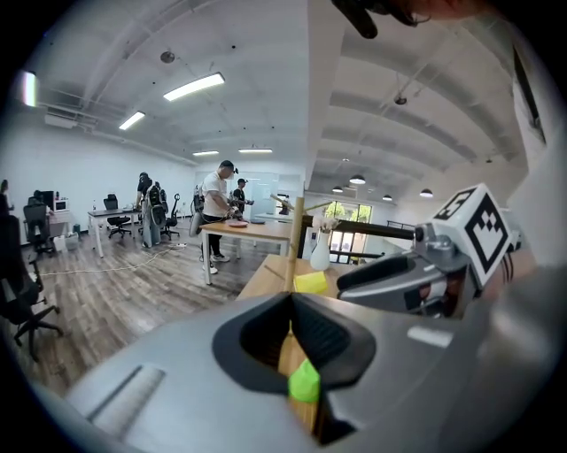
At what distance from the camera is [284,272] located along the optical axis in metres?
0.629

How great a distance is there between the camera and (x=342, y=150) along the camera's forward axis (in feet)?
14.982

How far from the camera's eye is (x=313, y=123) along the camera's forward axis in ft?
4.664

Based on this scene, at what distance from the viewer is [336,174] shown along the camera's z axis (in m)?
5.399

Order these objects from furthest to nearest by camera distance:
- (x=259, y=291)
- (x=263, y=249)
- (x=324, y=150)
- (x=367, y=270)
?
1. (x=324, y=150)
2. (x=263, y=249)
3. (x=259, y=291)
4. (x=367, y=270)

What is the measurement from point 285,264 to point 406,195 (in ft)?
24.570

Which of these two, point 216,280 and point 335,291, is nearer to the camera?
point 335,291

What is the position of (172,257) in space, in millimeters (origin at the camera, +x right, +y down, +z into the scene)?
(-2017, 564, 1899)

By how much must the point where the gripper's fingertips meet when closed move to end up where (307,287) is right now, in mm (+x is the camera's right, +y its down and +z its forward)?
(43, 100, 200)

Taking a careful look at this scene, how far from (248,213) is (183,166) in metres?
3.519

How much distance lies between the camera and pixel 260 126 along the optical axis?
3866mm

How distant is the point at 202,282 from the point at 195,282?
0.311 ft

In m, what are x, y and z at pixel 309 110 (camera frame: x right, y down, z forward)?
(0.245, -1.263, 1.176)

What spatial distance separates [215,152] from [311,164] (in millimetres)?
3681

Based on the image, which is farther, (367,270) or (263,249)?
(263,249)

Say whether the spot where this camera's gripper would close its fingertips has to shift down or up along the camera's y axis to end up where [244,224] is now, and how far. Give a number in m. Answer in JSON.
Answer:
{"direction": "up", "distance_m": 0.074}

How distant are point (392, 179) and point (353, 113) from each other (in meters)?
3.972

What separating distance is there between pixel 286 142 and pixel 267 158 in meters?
0.983

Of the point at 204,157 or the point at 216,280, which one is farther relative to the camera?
the point at 204,157

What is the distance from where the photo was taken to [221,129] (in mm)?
3940

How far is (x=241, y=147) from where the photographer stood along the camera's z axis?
4.949m

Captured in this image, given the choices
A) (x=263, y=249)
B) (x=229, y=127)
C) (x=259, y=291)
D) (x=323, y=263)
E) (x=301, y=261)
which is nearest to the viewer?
(x=259, y=291)

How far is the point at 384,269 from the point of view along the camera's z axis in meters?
0.150

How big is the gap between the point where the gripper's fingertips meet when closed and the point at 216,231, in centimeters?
142.6

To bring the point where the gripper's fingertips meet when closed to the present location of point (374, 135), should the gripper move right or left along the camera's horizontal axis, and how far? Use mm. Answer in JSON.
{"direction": "right", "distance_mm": 2756}

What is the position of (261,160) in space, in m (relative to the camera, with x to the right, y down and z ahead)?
(-1.041, -2.706, 5.149)

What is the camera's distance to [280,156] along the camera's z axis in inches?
198.11
